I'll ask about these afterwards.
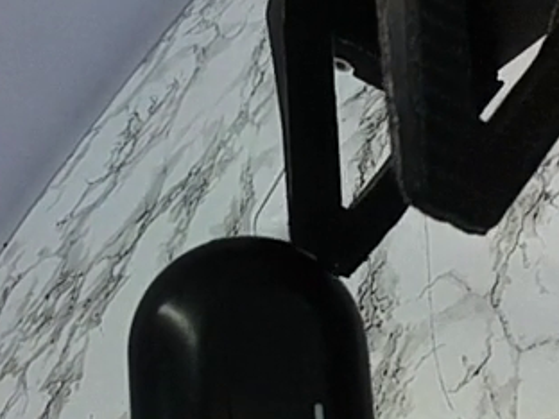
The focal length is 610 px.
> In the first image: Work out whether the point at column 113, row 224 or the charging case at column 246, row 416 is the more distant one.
The point at column 113, row 224.
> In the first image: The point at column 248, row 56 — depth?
Roughly 22.8 inches.
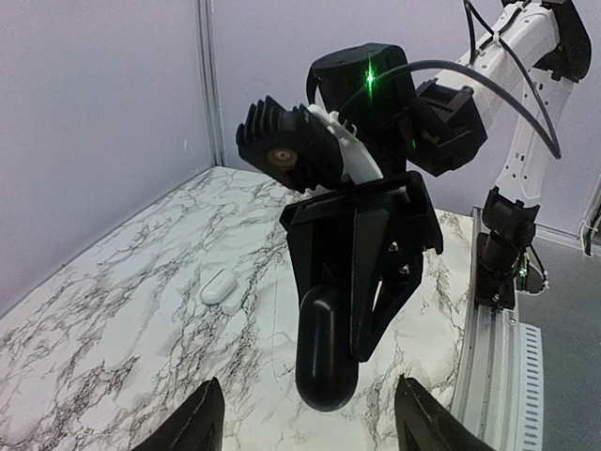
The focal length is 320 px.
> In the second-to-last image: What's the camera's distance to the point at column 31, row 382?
Roughly 17.6 inches.
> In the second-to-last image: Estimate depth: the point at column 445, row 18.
Roughly 3.0 inches.
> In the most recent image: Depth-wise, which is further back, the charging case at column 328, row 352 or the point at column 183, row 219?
The point at column 183, row 219.
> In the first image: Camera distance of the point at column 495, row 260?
Roughly 12.3 inches.
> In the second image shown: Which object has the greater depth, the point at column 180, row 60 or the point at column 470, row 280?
The point at column 180, row 60.
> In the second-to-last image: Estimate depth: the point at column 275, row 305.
Roughly 3.5 inches.
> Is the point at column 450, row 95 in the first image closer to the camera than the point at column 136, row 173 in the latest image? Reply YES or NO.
YES.
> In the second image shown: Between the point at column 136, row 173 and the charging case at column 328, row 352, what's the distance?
Roughly 28.2 inches.
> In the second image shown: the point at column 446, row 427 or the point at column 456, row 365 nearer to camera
The point at column 446, row 427.
